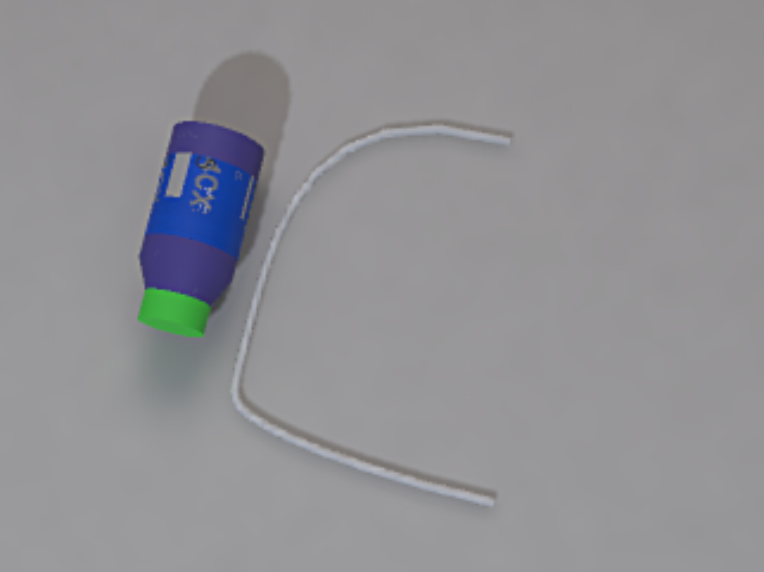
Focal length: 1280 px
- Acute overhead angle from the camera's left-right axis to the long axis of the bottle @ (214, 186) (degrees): 77°
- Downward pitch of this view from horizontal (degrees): 76°
